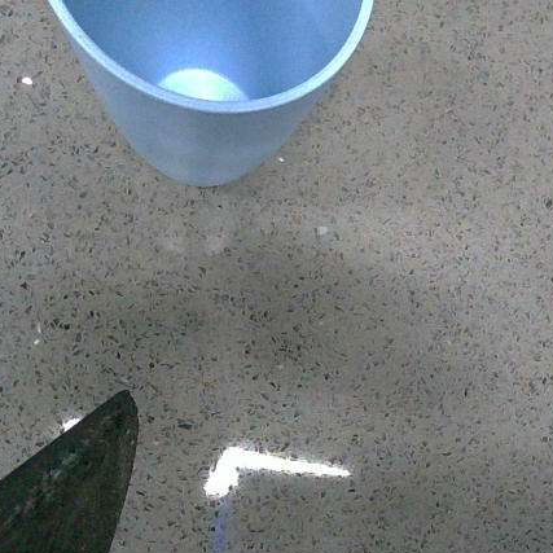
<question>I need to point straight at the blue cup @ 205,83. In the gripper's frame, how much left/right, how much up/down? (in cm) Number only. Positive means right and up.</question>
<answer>[-5.1, 4.4]</answer>
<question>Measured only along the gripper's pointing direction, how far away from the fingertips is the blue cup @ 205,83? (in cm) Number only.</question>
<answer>16.0</answer>
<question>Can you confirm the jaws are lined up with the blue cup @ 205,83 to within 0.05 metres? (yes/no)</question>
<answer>no</answer>
